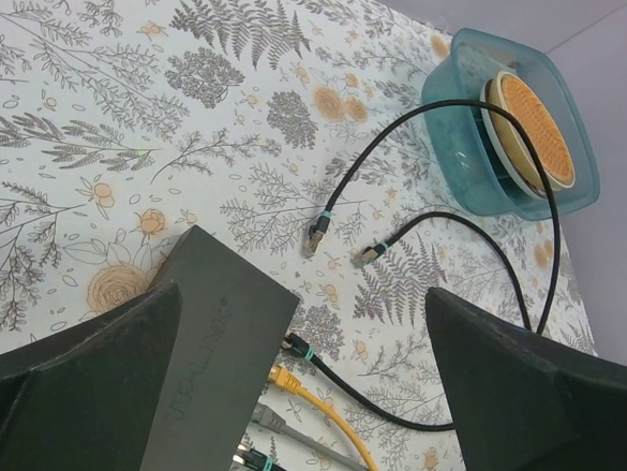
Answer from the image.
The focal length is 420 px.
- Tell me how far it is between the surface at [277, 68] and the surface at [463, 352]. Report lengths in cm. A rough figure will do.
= 37
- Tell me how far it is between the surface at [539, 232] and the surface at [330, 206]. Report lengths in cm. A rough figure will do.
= 45
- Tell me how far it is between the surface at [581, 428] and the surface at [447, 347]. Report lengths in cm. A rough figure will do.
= 6
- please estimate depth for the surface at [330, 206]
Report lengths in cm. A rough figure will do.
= 38
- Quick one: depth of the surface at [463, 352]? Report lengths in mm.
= 115
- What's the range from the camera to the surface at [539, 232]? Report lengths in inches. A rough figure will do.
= 26
